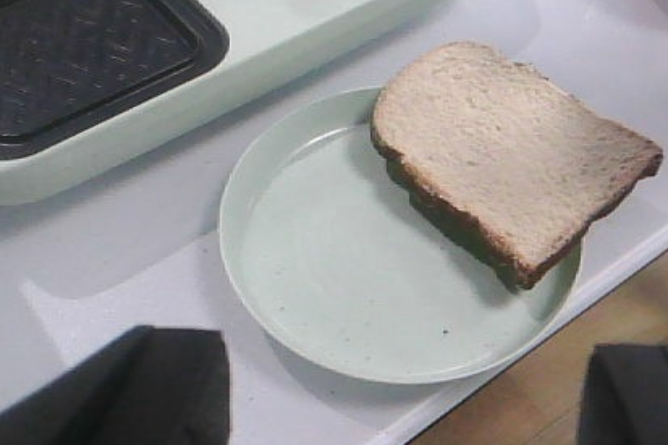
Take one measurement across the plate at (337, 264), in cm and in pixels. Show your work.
Real span ≈ 17.4 cm
Opposite edges: (246, 150), (510, 360)
Apparent span = √((510 - 246)² + (360 - 150)²) = 337 px
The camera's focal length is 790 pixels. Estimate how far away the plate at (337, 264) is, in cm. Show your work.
Distance from the camera = focal length × real span / apparent span = 790 × 17.4 / 337 = 40.8 cm
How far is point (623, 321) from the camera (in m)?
1.343
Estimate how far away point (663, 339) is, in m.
1.332
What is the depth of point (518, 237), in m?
0.388
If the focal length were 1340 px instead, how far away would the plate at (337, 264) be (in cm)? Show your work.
Distance from the camera = focal length × real span / apparent span = 1340 × 17.4 / 337 = 69.2 cm
